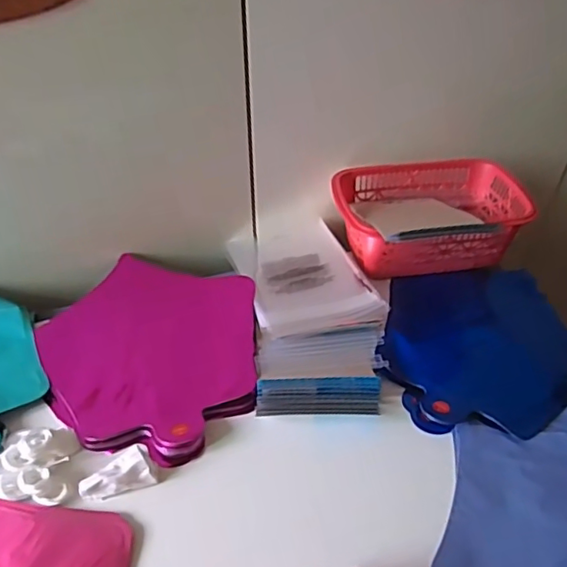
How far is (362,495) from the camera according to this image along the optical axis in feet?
1.523

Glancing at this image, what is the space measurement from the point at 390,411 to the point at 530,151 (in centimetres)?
50.1

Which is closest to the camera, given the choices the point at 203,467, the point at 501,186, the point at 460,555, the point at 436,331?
the point at 460,555

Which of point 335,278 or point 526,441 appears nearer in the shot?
point 526,441

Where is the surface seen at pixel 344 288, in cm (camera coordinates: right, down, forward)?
(6.8, 1.2, 62.3)

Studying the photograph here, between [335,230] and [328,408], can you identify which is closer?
[328,408]

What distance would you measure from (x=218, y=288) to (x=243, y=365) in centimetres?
11.1

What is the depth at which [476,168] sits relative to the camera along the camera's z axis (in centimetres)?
74.7

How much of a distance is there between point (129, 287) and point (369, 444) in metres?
0.315

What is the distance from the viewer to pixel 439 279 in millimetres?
674

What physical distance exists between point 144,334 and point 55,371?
0.091m

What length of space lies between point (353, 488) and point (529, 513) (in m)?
0.149

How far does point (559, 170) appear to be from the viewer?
84.0cm

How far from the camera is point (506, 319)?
63.4 cm

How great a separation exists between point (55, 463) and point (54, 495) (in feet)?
0.102

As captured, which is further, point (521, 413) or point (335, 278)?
point (335, 278)

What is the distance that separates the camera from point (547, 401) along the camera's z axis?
524mm

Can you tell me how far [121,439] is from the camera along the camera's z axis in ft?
1.606

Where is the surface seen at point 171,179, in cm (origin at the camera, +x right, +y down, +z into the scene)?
(-13.5, -11.8, 73.6)

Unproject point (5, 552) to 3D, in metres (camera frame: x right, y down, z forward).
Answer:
(-0.212, 0.207, 0.407)

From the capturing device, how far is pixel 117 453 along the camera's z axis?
483 millimetres

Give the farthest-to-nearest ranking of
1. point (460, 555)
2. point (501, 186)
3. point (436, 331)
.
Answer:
1. point (501, 186)
2. point (436, 331)
3. point (460, 555)

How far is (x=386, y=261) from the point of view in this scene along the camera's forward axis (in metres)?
0.642
